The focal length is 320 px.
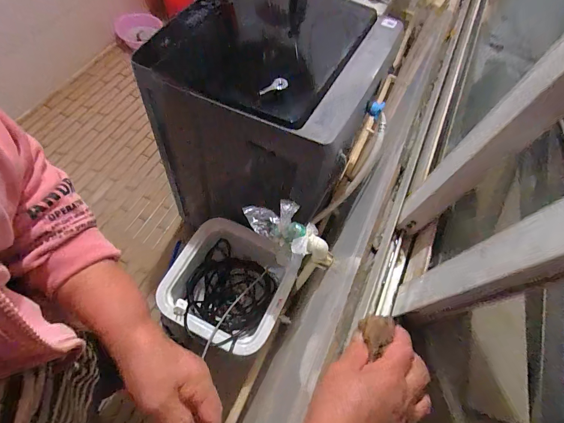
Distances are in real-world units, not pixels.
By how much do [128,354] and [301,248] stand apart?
40.7cm

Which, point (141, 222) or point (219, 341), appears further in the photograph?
point (141, 222)

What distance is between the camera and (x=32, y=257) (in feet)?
1.005

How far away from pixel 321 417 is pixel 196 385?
13.0 centimetres

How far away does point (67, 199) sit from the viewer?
0.329 m

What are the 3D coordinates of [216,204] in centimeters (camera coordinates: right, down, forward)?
(-24.9, -2.7, 120.2)

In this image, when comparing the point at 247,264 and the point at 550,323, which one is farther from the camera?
the point at 247,264

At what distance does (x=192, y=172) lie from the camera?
1.088 metres

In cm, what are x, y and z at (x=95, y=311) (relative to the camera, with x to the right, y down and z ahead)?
(-18.5, 9.9, 31.5)

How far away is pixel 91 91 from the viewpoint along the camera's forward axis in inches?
62.60

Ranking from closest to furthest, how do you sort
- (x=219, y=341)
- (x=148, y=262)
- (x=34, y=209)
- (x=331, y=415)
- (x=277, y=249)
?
(x=331, y=415) → (x=34, y=209) → (x=219, y=341) → (x=277, y=249) → (x=148, y=262)

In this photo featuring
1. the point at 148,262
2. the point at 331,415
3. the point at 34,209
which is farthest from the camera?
the point at 148,262

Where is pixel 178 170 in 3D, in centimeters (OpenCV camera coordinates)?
(-35.0, -13.9, 107.9)

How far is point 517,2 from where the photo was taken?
1488 mm

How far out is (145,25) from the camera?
1793 millimetres

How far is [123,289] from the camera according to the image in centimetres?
33.6

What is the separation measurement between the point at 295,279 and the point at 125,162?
3.595 ft

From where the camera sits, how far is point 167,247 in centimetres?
135.1

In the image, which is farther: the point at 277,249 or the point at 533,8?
the point at 533,8

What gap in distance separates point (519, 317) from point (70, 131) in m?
1.847

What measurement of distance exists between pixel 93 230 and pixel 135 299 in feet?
0.291

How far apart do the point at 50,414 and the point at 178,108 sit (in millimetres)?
694

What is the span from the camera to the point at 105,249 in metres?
0.342
